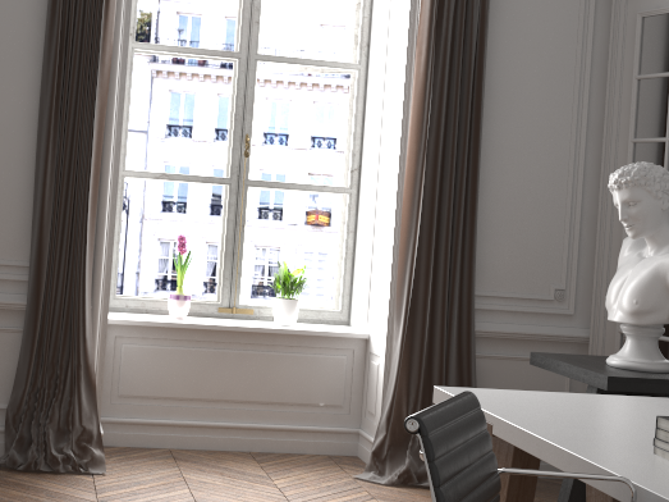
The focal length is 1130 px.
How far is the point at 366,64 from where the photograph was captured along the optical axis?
670cm

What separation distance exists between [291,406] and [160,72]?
3.90 meters

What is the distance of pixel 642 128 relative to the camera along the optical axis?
6053mm

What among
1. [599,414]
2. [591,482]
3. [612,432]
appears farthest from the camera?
[599,414]

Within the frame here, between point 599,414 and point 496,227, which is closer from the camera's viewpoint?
point 599,414

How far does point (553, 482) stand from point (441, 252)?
4.51 ft

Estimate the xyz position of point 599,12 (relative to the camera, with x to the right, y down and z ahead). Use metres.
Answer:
(1.45, -1.32, 6.33)

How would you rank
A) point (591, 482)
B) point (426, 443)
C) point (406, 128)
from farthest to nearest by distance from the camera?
point (406, 128)
point (591, 482)
point (426, 443)

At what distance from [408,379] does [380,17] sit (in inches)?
81.8

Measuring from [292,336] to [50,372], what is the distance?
4.64 feet

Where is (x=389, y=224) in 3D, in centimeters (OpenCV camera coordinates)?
(29, -14, 617)

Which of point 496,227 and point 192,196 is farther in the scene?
point 192,196

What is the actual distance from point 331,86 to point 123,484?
4987 mm

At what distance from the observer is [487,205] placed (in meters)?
6.21

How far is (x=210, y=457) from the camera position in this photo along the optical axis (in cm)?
604

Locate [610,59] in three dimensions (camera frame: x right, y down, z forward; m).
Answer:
(1.48, -1.04, 6.23)

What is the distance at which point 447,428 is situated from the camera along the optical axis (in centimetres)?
249

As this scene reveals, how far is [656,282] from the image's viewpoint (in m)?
5.05

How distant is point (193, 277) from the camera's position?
9.39 meters

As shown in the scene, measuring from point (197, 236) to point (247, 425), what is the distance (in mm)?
3367

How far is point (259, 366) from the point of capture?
20.6 feet

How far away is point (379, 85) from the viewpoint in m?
6.46
